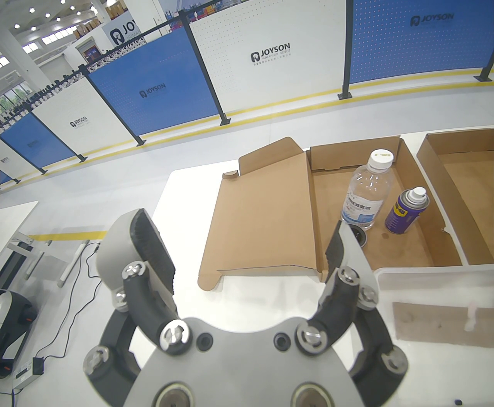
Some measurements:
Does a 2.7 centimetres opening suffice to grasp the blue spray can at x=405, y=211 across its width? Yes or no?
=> no
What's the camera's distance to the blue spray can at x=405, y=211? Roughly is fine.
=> I'd say 30 centimetres.
